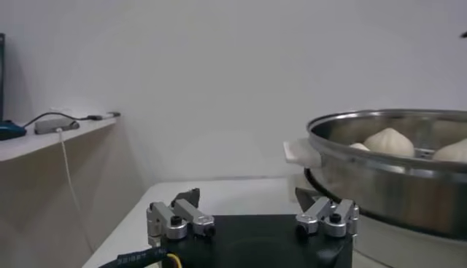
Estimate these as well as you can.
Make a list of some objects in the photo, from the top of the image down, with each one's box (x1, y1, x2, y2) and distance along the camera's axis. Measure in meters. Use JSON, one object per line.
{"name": "stainless steel steamer pot", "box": [301, 109, 467, 241], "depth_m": 0.214}
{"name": "grey power adapter", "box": [34, 118, 80, 135], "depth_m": 0.524}
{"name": "black computer mouse", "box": [0, 121, 27, 141], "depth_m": 0.468}
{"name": "white steamed bun", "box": [363, 128, 414, 157], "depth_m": 0.378}

